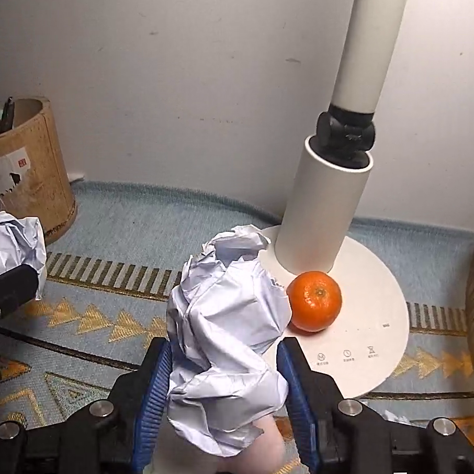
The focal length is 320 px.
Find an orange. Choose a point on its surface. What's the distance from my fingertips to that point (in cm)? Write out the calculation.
Where the fingertips would meet: at (224, 353), depth ≈ 12.9 cm
Orange: at (314, 295), depth ≈ 19.8 cm
Forward = object depth - fingertip depth = 19.8 - 12.9 = 6.9 cm
Right of the fingertips ≈ 5.8 cm
Down from the fingertips ≈ -1.7 cm
Total distance = sqrt(forward^2 + right^2 + down^2) = sqrt(6.9^2 + 5.8^2 + (-1.7)^2) = 9.2 cm
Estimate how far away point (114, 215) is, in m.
0.301
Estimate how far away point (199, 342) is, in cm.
9.9
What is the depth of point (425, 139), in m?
0.218
